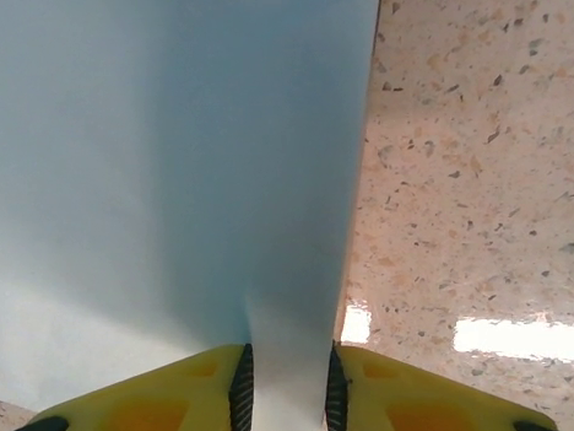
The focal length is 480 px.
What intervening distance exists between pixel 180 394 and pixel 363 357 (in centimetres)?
3.1

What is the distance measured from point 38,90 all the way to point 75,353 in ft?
0.225

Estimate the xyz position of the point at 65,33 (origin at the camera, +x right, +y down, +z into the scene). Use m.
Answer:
(-0.053, -0.044, 0.111)

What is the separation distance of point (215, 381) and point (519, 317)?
0.102 meters

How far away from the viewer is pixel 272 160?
0.113 m

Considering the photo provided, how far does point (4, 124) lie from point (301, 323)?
0.302ft

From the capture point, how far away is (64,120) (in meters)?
0.117

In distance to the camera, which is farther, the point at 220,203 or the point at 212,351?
the point at 220,203

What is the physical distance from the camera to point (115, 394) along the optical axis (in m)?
0.070

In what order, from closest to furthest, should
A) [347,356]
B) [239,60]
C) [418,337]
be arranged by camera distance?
[347,356]
[239,60]
[418,337]

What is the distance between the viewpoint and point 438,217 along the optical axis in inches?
5.28

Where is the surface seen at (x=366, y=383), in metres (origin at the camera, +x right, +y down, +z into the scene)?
(0.012, 0.026, 0.074)

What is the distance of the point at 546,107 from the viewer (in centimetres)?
11.5

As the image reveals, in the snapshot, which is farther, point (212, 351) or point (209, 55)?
point (209, 55)

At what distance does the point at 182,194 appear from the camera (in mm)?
118

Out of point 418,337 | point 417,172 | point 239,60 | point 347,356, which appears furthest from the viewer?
point 418,337

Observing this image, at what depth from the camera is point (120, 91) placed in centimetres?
11.3

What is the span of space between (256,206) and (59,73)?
0.059 m

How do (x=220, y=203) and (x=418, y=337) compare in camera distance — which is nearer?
(x=220, y=203)

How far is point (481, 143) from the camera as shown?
123 mm

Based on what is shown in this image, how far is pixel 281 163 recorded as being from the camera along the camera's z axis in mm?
113

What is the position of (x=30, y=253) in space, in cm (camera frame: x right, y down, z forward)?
(-6.6, 1.0, 12.2)

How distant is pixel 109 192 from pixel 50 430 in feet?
0.225
